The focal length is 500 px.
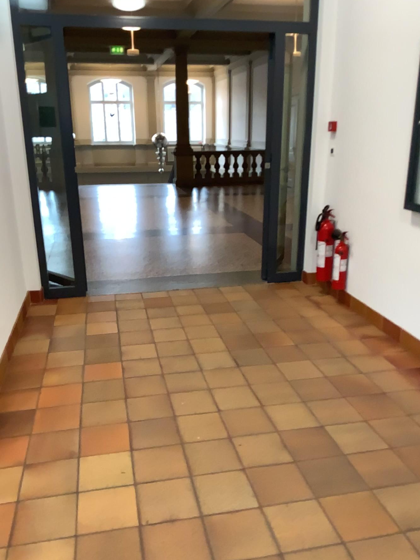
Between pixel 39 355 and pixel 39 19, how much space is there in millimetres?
2634

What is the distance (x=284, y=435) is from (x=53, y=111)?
3224mm

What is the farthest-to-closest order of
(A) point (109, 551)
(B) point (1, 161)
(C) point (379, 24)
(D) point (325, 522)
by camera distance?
1. (C) point (379, 24)
2. (B) point (1, 161)
3. (D) point (325, 522)
4. (A) point (109, 551)

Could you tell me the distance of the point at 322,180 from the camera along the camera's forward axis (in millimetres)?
4728

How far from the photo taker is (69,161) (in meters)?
4.34

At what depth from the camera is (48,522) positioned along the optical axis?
1987mm

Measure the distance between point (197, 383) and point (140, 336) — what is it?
85cm

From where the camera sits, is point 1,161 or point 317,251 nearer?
point 1,161

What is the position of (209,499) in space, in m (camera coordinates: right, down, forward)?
(0.00, 0.94, 2.12)

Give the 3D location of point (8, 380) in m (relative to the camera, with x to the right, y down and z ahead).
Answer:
(-1.25, 0.63, 3.08)

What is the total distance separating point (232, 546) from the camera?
1884 mm

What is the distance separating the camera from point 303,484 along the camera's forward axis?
7.28 ft

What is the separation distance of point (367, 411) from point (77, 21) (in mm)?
3614

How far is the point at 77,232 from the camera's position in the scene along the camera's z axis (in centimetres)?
457

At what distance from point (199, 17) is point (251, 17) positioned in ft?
1.54

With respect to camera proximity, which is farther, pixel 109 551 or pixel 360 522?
pixel 360 522

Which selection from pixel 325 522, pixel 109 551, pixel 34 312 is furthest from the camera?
pixel 34 312

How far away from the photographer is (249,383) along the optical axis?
10.1 ft

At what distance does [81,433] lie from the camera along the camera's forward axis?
2.57 meters

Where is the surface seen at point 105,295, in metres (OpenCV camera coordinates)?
(-0.98, 0.15, 4.65)

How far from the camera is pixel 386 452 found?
8.01 ft

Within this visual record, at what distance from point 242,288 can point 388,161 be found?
184 cm

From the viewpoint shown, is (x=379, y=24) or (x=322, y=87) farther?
(x=322, y=87)
